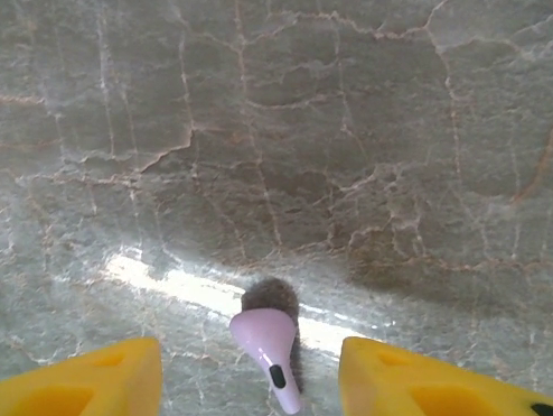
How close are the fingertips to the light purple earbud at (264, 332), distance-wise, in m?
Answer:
0.016
